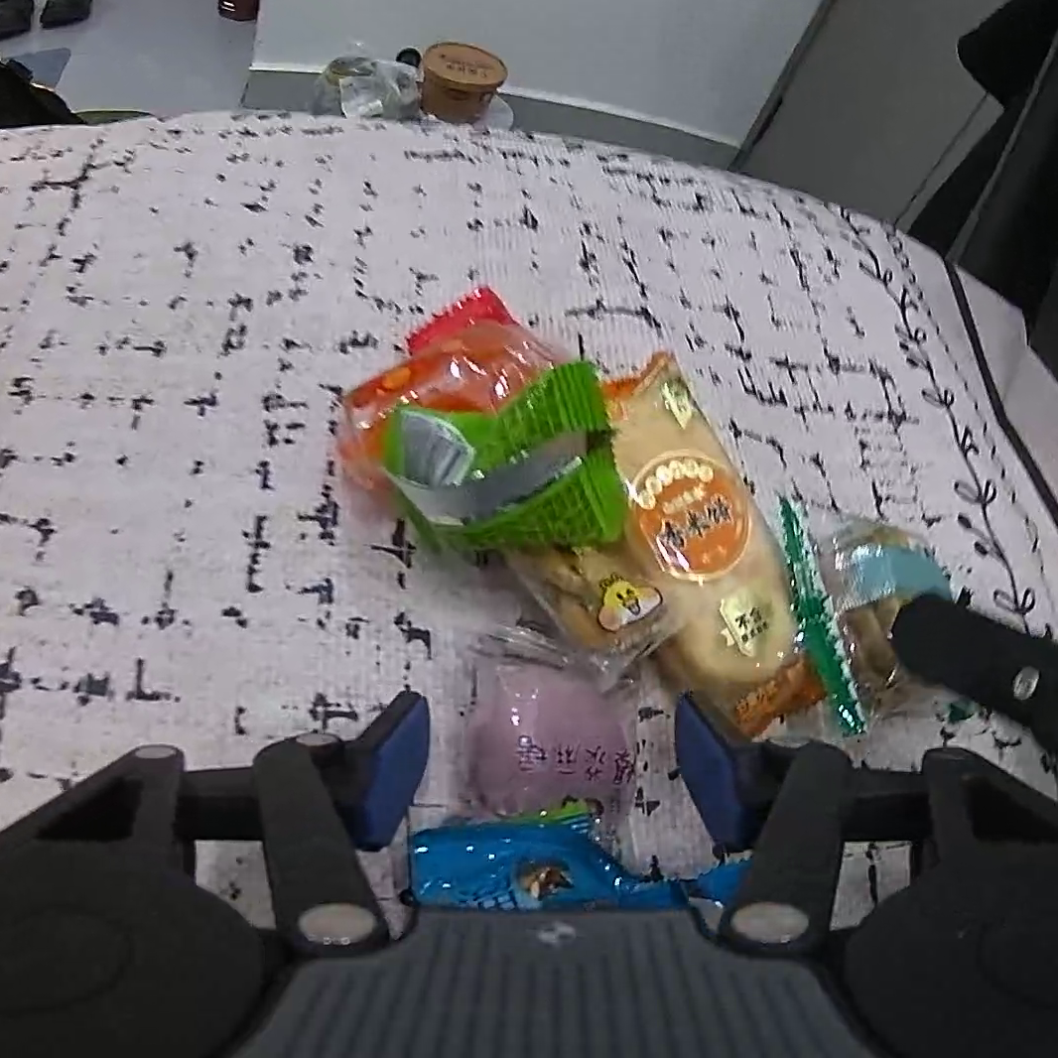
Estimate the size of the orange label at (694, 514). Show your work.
True size ≈ 3.2 cm
Edges: (659, 458), (729, 570)
Apparent size = √((729 - 659)² + (570 - 458)²) = 132 px
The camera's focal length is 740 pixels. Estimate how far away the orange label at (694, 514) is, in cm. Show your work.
Depth = focal length × true size / apparent size = 740 × 3.2 / 132 = 17.9 cm
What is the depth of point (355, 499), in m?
0.191
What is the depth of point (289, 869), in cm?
6.7
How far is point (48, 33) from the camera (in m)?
1.054
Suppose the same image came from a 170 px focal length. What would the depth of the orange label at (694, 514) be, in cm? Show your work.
Depth = focal length × true size / apparent size = 170 × 3.2 / 132 = 4.1 cm
